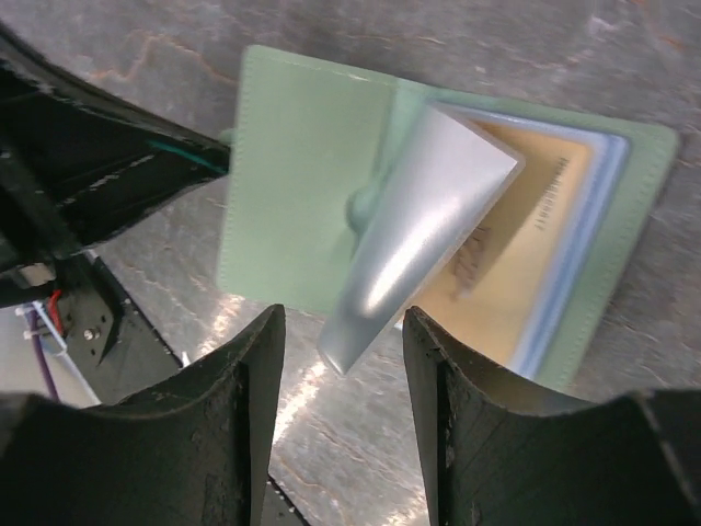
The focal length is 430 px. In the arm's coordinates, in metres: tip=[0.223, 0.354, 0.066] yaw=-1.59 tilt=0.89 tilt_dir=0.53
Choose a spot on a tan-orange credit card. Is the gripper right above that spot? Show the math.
Tan-orange credit card: at (483, 295)
Spot straight below the gripper: (352, 311)
Gap right in the image: about 0.038 m
Gap up in the image: about 0.004 m
Image right, in the arm's axes = (cos(yaw), sin(yaw)) = (cos(-1.59), sin(-1.59)) = (-0.019, -1.000)
Image up, in the arm's axes = (-sin(yaw), cos(yaw)) = (1.000, -0.019)
Move = gap right * image right + gap up * image up = 0.038 * (-0.019, -1.000) + 0.004 * (1.000, -0.019) = (0.003, -0.038) m
New position = tip + move = (0.223, 0.354) + (0.003, -0.038) = (0.226, 0.316) m
Distance to move = sqrt(0.003^2 + (-0.038)^2) = 0.038 m
Lined up (within 0.02 m)? 0.038 >= 0.02, so no
